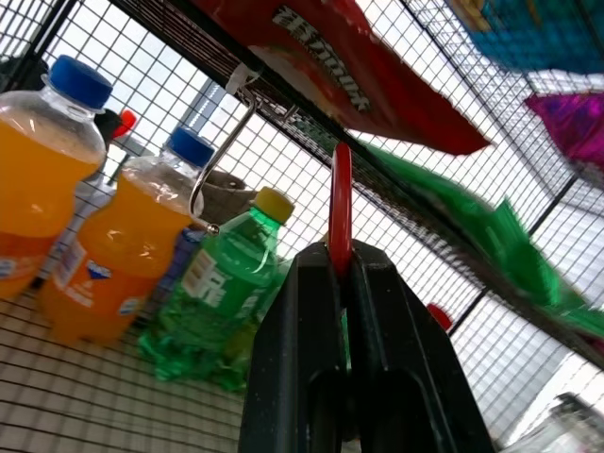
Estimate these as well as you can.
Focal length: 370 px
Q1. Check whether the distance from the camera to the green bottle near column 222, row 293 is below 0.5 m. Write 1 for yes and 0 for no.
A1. 1

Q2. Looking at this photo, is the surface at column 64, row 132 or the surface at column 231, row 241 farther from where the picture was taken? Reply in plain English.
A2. Of the surface at column 64, row 132 and the surface at column 231, row 241, the one sitting further away is the surface at column 231, row 241.

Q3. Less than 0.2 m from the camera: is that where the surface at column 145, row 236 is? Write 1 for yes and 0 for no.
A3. 0

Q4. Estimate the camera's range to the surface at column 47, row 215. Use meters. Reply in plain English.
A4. The camera sees the surface at column 47, row 215 at a depth of 0.224 m.

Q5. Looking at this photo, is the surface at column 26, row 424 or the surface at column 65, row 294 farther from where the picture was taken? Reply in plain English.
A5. In terms of distance to the camera, between the surface at column 26, row 424 and the surface at column 65, row 294 the larger belongs to the surface at column 65, row 294.

